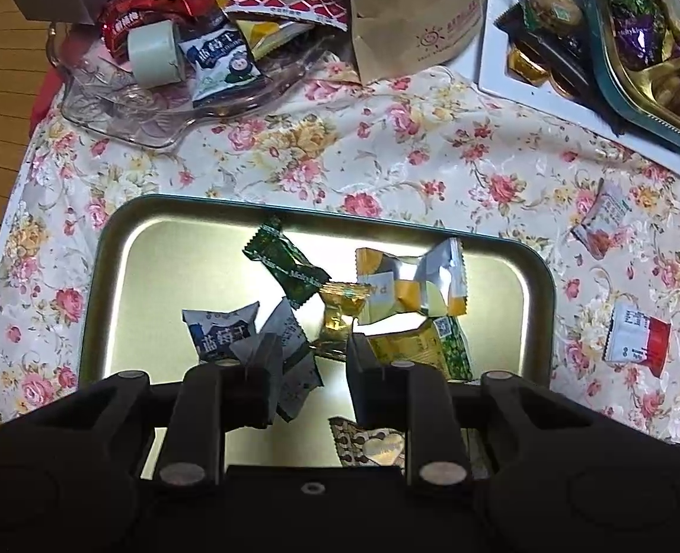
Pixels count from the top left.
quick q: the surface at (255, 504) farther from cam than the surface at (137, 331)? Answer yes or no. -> No.
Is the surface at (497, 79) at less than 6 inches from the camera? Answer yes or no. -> No.
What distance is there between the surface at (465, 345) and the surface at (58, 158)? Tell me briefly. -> Taking depth into account, the surface at (465, 345) and the surface at (58, 158) are 12.9 inches apart.
